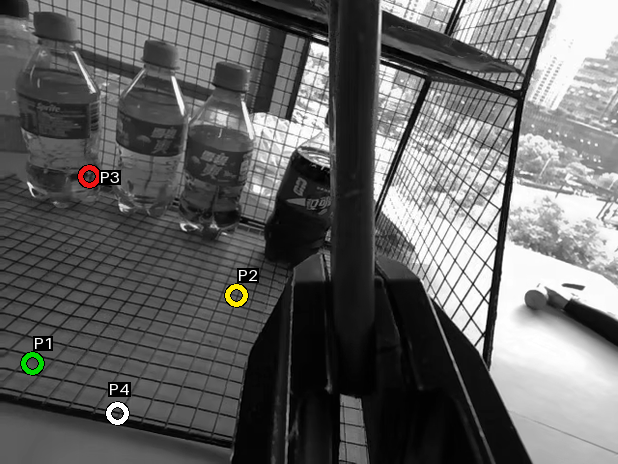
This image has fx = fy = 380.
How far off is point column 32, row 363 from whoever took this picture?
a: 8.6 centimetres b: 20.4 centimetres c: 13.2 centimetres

b

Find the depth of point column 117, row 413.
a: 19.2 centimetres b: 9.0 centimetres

a

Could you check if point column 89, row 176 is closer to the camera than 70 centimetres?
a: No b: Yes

b

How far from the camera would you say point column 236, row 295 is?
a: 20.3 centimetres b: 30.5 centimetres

b

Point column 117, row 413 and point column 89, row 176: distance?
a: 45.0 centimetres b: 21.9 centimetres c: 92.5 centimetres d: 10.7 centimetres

b

